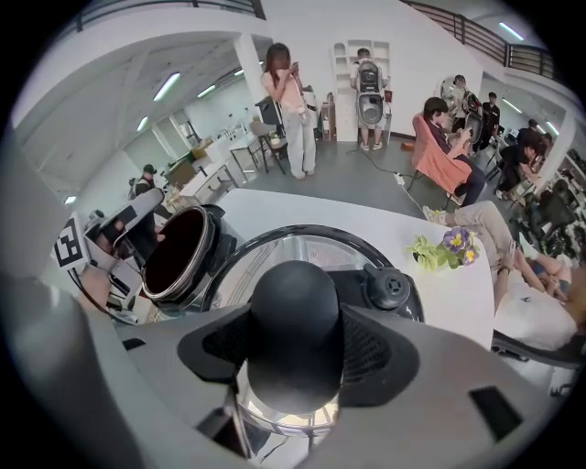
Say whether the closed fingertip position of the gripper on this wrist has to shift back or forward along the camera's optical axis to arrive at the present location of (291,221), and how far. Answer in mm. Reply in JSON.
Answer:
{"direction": "forward", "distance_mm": 365}

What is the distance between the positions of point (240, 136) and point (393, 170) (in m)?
5.17

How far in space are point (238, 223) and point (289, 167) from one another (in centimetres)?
195.3

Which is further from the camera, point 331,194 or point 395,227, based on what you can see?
point 331,194

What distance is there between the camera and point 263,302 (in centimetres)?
8.5

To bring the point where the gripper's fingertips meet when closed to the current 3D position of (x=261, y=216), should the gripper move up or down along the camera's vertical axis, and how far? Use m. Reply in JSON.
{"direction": "up", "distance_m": 0.131}

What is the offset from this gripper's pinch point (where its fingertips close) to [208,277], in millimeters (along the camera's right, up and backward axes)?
(-148, -17, -103)

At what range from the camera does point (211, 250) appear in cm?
21.9

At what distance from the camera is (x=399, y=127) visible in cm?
209.4

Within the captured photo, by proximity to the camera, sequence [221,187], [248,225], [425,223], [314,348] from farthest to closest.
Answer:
[221,187] → [248,225] → [425,223] → [314,348]

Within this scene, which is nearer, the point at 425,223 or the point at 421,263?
the point at 421,263

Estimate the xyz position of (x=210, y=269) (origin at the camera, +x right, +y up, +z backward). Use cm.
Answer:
(-15.2, -5.7, -21.3)

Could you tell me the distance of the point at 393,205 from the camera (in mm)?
1348

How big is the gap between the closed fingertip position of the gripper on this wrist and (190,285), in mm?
197

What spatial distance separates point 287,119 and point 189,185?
161.2cm

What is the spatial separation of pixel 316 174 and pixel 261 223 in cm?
168.5

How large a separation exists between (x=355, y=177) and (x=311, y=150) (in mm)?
688

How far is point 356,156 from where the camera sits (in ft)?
6.59

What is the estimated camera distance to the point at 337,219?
0.43 m

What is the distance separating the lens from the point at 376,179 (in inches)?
63.71

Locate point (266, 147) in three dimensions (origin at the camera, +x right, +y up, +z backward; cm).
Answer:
(-44.4, 127.3, -175.7)

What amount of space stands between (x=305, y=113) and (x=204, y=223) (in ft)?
5.32

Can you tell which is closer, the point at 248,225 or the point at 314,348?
the point at 314,348

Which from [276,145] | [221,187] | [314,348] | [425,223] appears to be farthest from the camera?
[221,187]

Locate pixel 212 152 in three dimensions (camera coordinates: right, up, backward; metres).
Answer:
(-2.879, 2.858, -3.829)

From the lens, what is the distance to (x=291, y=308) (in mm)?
80

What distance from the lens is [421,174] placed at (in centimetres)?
151.4
